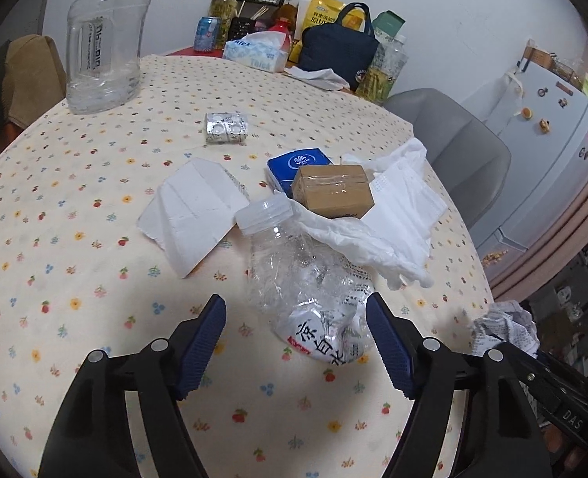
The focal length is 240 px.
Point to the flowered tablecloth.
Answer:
(79, 259)

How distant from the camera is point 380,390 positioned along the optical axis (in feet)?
0.404

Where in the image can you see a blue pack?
(297,165)

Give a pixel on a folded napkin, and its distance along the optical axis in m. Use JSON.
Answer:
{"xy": [193, 216], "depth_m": 0.122}

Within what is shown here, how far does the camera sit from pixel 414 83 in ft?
2.702

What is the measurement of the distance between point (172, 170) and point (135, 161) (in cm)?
4.0

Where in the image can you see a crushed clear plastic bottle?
(310, 286)

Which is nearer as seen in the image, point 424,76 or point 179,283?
point 179,283

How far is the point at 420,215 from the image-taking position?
0.213 meters

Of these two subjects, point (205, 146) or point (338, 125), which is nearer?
point (205, 146)

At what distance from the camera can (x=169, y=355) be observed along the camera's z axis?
6.5 centimetres

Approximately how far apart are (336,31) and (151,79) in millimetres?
505

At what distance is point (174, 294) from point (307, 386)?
91 mm

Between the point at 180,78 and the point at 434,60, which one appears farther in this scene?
the point at 434,60

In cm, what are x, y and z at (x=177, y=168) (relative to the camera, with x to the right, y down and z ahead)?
(-10.0, -6.0, 18.4)

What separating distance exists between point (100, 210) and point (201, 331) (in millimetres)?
132

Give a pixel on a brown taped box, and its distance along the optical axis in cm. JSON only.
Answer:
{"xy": [334, 190], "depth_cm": 14.3}

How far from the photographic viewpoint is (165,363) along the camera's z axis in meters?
0.062

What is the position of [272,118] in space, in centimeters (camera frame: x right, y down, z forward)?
(-2.9, -16.1, 29.4)

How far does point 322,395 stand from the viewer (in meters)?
0.114

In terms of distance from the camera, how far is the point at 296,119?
31.5cm

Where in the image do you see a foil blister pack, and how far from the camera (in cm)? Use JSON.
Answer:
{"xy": [226, 127], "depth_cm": 20.8}

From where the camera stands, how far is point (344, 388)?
11.9 cm
